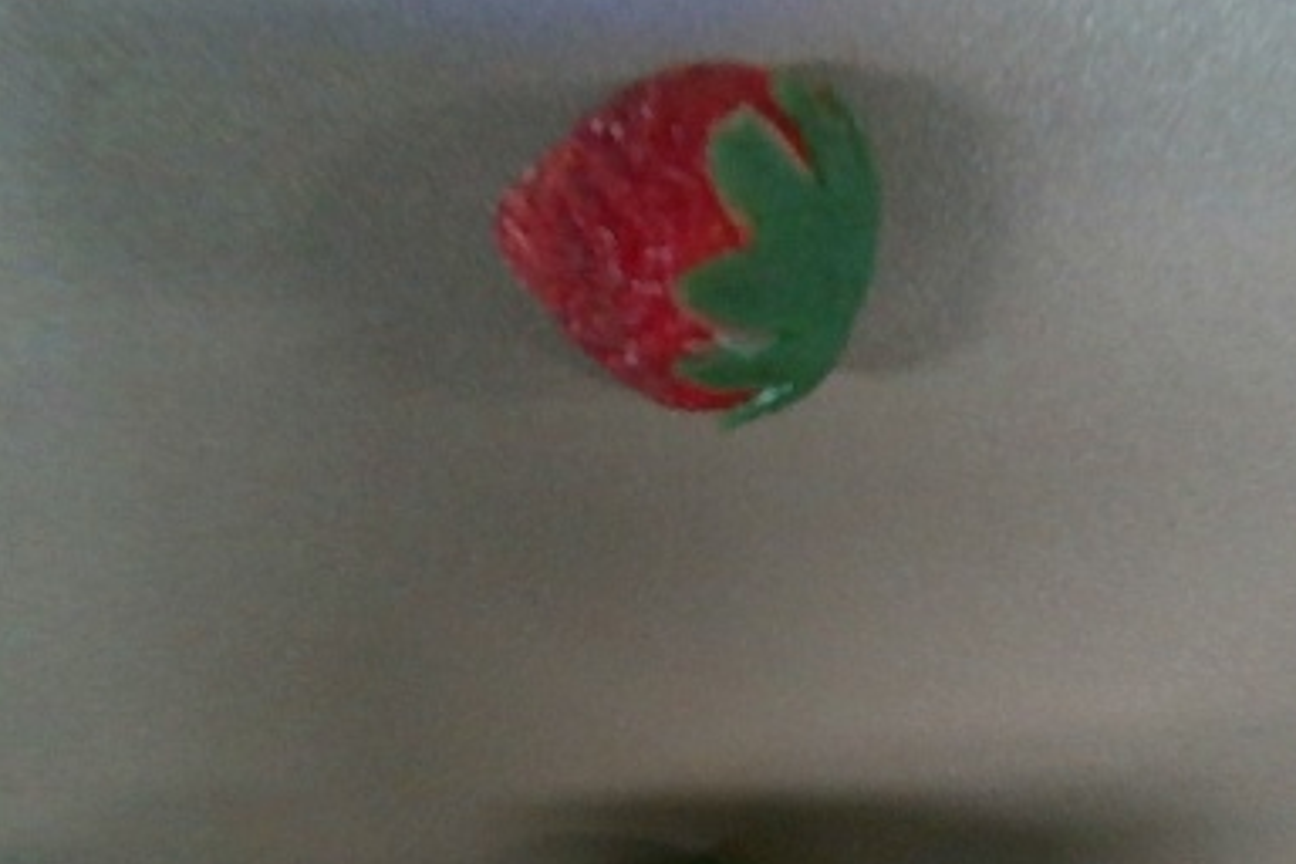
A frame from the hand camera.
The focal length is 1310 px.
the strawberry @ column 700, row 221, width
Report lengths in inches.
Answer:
1.3 inches
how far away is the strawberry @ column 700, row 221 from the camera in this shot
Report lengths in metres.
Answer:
0.111 metres
